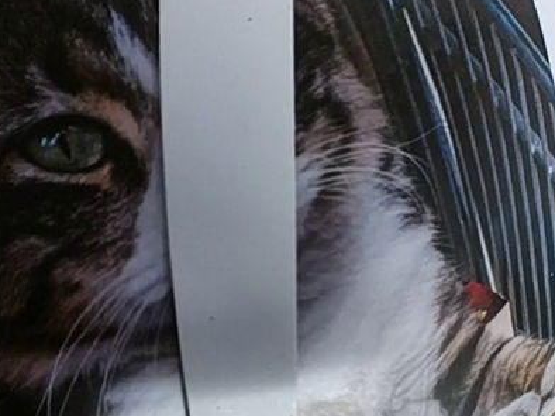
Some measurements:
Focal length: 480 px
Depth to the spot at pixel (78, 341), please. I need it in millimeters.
It's 79 mm away.
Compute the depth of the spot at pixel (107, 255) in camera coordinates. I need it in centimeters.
7.9 cm or so.
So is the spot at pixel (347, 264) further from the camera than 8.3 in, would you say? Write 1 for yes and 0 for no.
0
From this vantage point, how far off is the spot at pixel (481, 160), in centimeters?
I'd estimate 11.7 cm.
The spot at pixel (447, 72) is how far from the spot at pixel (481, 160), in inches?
Looks like 1.0 in.
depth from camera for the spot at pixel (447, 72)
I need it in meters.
The spot at pixel (447, 72) sits about 0.106 m away.
